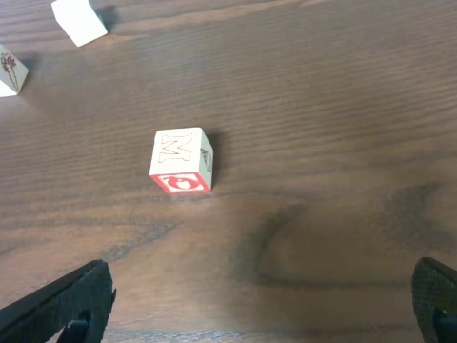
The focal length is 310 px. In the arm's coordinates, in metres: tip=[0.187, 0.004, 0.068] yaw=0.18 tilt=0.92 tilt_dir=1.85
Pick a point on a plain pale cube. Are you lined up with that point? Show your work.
Plain pale cube: at (79, 19)
Where the gripper would land if it went straight down: (278, 304)
Error right in the image ≈ -0.166 m
Error up in the image ≈ 0.228 m
Image right, in the arm's axes = (cos(yaw), sin(yaw)) = (cos(0.18), sin(0.18)) = (0.984, 0.179)
Image up, in the arm's axes = (-sin(yaw), cos(yaw)) = (-0.179, 0.984)
Move = error right × image right + error up × image up = -0.166 × (0.984, 0.179) + 0.228 × (-0.179, 0.984) = (-0.204, 0.195) m
Target = tip + move = (0.187, 0.004) + (-0.204, 0.195) = (-0.017, 0.199) m
Length of the move = √((-0.204)² + 0.195²) = 0.282 m
Lined up (within 0.02 m)? 0.282 ≥ 0.02, so no
